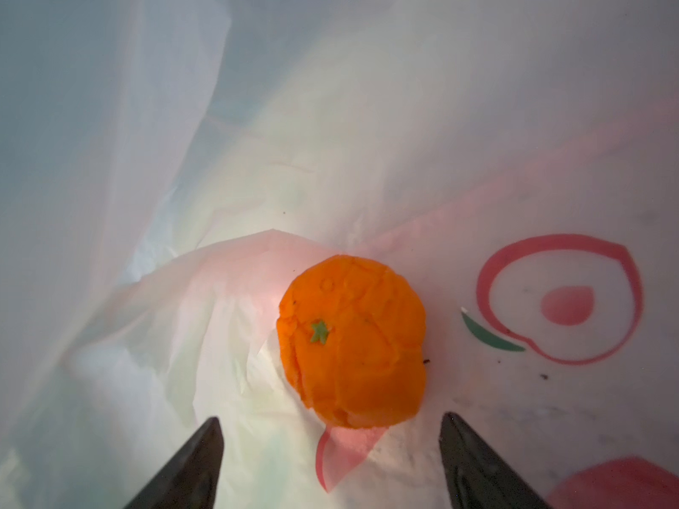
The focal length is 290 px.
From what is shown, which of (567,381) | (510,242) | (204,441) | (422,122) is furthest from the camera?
(422,122)

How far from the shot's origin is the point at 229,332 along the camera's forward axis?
0.684ft

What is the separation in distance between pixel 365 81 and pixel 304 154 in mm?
64

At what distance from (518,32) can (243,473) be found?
27.2 centimetres

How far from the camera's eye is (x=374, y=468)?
126mm

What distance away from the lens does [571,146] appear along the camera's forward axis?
12.3 cm

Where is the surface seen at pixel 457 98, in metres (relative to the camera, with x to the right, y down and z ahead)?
(0.063, -0.079, 0.161)

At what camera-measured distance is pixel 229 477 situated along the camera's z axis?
17.0 centimetres

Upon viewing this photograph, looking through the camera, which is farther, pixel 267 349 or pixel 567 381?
pixel 267 349

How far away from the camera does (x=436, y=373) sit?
0.406 ft

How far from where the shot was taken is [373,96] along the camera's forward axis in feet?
0.65

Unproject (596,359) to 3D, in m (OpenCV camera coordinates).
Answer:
(0.086, 0.033, 0.099)

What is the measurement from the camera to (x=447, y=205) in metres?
0.14

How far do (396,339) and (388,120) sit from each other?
13.3cm

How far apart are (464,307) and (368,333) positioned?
46 millimetres

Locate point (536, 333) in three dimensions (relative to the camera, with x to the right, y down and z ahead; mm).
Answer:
(73, 28, 110)

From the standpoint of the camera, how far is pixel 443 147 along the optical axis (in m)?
0.16

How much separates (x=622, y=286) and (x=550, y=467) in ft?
0.20

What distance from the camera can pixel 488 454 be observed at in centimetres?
7.1

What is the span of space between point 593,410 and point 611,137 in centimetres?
9.5

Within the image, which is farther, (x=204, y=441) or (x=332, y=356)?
(x=332, y=356)

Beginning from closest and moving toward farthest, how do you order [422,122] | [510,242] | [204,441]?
[204,441], [510,242], [422,122]

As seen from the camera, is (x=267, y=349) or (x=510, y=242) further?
(x=267, y=349)
